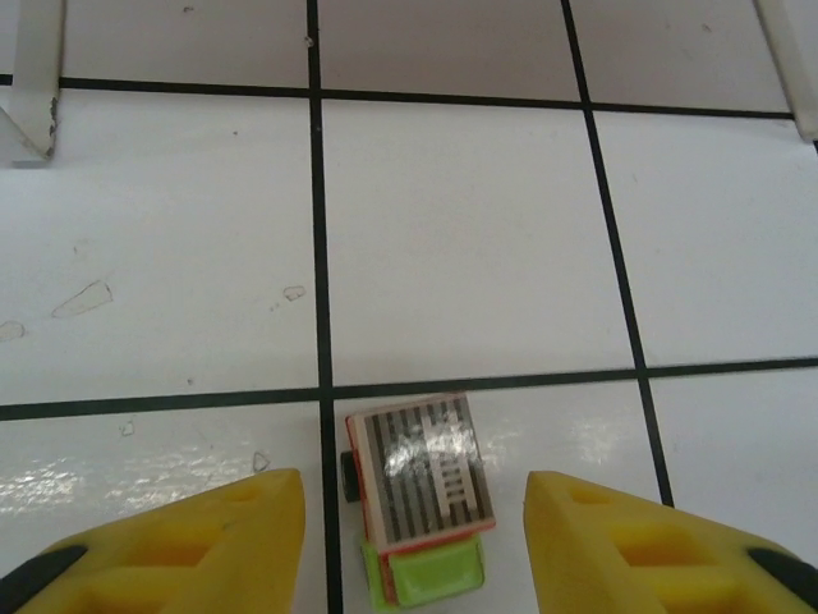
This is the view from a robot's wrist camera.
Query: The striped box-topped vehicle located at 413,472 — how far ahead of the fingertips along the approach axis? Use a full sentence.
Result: The striped box-topped vehicle located at 413,472 lies ahead of the gripper tips, along the gripper axis, by 1.1 centimeters.
